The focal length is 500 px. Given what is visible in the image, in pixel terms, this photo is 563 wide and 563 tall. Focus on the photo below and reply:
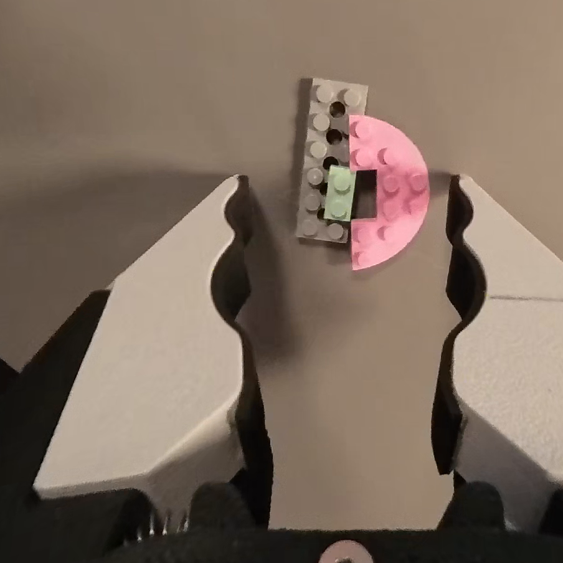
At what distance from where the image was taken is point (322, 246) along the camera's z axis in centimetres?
16.1

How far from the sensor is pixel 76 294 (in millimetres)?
183

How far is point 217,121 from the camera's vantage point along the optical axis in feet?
0.50

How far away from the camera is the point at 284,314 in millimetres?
173

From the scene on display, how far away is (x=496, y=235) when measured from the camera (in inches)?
3.93

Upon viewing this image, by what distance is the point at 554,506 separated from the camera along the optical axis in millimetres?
62

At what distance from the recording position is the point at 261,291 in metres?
0.17

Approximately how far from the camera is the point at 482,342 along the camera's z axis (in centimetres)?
7.9

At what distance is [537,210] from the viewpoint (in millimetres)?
144
